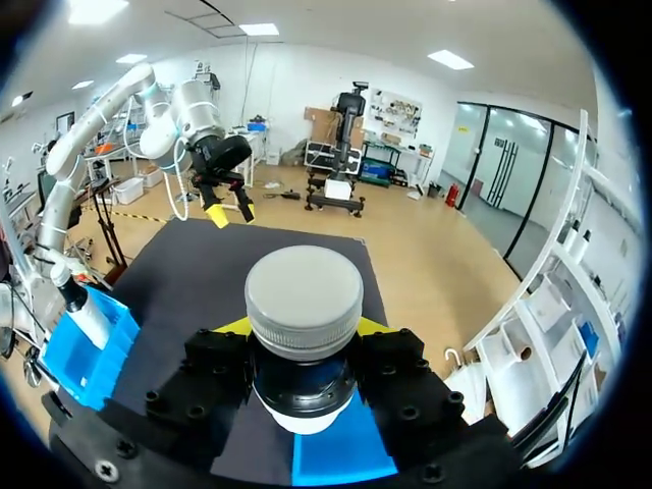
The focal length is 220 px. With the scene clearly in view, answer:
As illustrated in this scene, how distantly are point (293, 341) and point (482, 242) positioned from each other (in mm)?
3565

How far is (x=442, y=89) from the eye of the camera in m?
3.006

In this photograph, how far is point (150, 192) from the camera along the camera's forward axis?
2242 mm

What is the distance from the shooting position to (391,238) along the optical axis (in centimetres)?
223.6

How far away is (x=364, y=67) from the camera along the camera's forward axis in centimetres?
294.3

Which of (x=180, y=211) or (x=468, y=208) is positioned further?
(x=468, y=208)

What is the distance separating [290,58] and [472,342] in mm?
4587

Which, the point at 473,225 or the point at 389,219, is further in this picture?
the point at 473,225

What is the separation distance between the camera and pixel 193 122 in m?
0.335

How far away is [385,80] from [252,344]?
14.583ft

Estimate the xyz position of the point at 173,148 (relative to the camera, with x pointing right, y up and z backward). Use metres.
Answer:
(-0.321, 0.207, -0.384)

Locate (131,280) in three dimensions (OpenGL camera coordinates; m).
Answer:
(-0.465, -0.107, -0.394)

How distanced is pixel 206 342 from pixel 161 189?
10.161 ft

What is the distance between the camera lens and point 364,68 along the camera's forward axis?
9.689ft

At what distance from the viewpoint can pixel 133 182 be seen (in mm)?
1957

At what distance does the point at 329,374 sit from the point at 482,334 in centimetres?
156.3

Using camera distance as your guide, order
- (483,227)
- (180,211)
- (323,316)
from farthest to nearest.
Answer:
(483,227) → (180,211) → (323,316)

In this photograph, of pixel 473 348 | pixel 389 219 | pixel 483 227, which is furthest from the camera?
pixel 483 227

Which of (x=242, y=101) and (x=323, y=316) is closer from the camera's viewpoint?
(x=323, y=316)

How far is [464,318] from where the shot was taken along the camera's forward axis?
55.05 inches

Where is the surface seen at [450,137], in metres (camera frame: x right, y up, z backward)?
(2.928, 2.191, -3.578)

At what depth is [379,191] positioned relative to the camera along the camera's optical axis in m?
3.381

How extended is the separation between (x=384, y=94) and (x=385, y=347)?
4.387 metres
